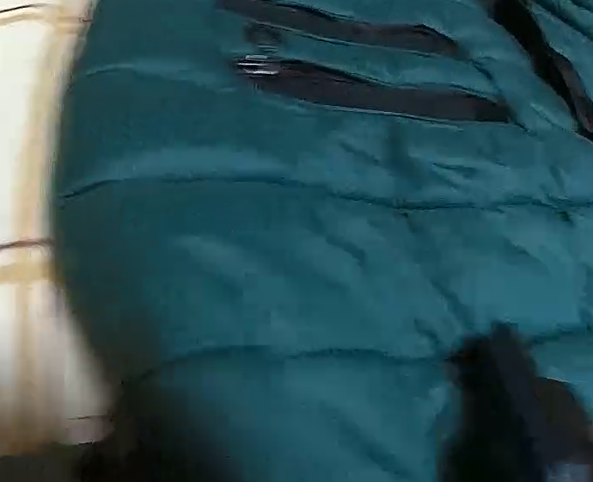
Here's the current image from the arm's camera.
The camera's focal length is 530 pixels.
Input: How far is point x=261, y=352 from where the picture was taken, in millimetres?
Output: 101 millimetres
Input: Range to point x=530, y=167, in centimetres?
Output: 17.3 centimetres
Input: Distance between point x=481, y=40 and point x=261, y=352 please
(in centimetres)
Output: 20.0 centimetres
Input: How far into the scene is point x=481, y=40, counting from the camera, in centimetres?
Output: 23.1 centimetres
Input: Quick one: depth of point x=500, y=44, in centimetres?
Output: 23.8 centimetres
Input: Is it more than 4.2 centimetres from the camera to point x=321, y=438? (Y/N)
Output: Y
